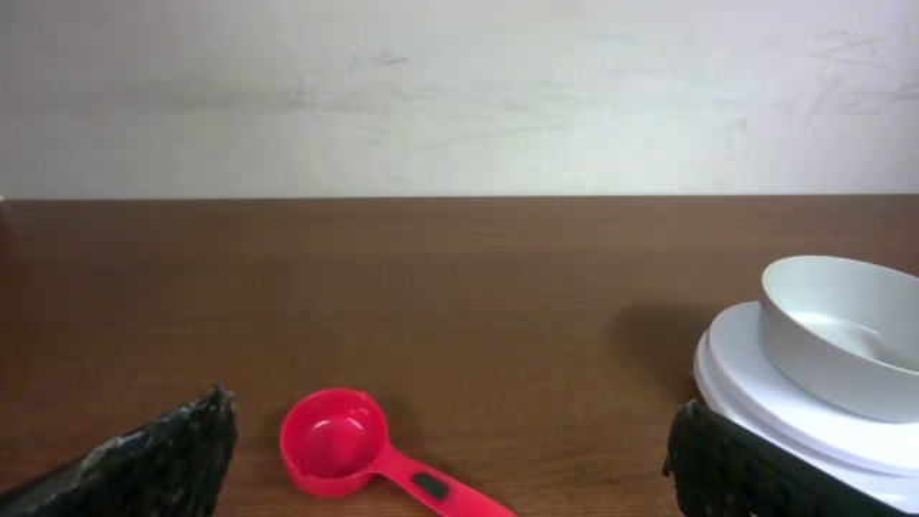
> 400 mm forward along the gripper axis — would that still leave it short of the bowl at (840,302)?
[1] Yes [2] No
[2] No
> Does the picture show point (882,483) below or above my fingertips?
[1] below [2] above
[1] below
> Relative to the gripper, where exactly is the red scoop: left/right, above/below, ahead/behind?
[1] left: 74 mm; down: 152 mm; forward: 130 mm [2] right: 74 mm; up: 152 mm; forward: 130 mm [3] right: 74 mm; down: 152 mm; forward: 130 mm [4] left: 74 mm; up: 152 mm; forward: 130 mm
[1] left: 74 mm; down: 152 mm; forward: 130 mm
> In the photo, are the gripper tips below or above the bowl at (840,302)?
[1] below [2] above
[1] below
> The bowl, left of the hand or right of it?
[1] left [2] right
[2] right
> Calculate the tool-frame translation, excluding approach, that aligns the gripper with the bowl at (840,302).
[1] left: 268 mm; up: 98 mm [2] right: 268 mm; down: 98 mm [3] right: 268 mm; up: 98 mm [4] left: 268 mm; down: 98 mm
[2] right: 268 mm; down: 98 mm
